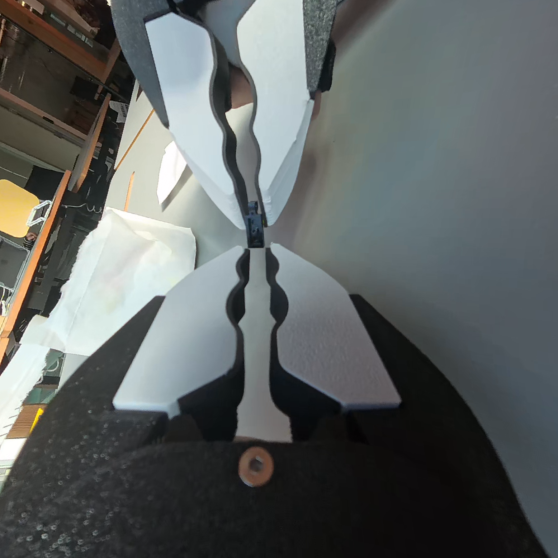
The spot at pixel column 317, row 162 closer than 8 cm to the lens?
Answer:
no
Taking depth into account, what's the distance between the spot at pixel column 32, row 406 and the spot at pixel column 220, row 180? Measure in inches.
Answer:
approx. 100.3 in
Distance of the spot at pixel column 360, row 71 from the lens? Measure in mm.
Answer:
approx. 187 mm
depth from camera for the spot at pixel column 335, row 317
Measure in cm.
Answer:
approx. 8.8 cm
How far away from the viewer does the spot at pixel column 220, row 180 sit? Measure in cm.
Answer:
approx. 12.8 cm
